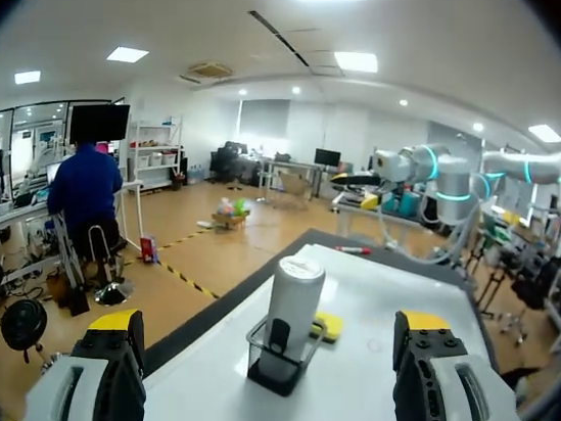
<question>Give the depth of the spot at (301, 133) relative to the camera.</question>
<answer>5.18m.</answer>
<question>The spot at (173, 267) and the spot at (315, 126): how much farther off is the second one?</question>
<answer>3.30m.</answer>
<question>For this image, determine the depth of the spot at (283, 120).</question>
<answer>5.25m.</answer>
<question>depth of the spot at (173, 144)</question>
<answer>4.51m.</answer>
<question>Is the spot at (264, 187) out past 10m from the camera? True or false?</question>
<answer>False.</answer>
